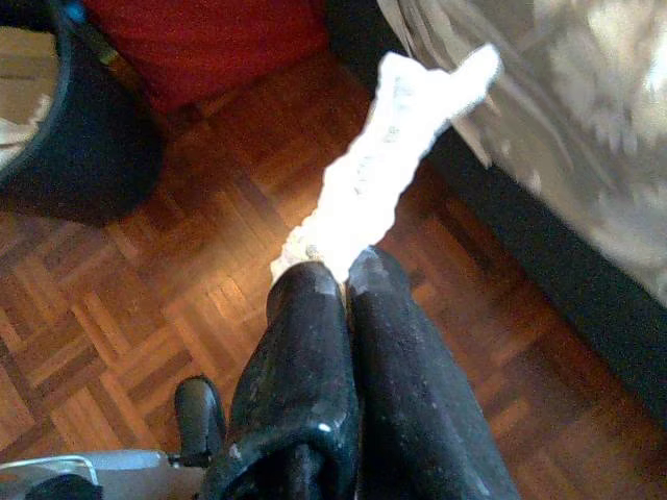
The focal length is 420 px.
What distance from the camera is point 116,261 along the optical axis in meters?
0.693

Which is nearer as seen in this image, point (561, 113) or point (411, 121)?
point (411, 121)

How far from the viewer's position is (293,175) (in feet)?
2.286

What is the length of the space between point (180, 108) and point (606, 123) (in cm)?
63.2

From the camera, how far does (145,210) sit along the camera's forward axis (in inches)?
27.59

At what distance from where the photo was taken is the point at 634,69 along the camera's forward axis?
26.1 centimetres

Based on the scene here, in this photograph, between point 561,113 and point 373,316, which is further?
point 561,113

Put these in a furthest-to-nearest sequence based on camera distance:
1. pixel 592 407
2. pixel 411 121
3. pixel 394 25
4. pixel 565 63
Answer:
1. pixel 592 407
2. pixel 394 25
3. pixel 565 63
4. pixel 411 121

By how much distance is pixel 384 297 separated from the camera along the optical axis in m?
0.073

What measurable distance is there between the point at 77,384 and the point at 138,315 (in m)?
0.144

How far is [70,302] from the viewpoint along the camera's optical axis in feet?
2.260

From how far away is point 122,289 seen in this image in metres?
0.688

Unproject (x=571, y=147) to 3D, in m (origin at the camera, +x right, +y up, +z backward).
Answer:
(0.198, 0.084, -0.346)

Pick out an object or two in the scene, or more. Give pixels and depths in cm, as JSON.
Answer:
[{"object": "bin", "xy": [63, 134], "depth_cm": 43.7}, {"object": "crumpled white tissue", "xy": [391, 156], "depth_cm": 10.9}]

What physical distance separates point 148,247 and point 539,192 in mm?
581

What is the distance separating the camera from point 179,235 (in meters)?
0.692

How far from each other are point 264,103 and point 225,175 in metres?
0.138

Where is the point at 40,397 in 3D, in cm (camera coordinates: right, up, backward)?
(-46.6, -23.7, -67.1)
